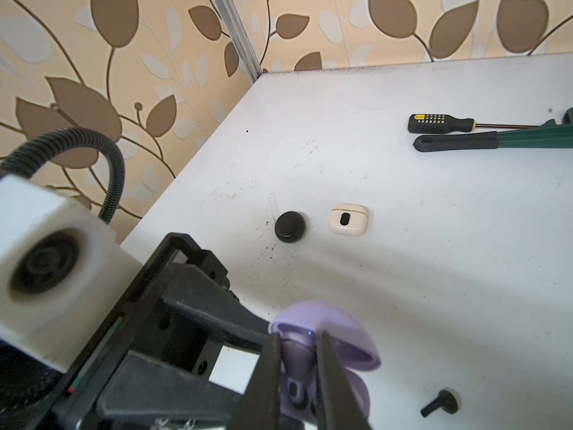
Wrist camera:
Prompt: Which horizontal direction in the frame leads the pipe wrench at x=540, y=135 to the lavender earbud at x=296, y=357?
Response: left

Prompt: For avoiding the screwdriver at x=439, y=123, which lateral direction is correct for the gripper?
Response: left

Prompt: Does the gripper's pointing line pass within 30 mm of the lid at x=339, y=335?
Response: yes

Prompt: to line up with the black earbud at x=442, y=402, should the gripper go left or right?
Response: right

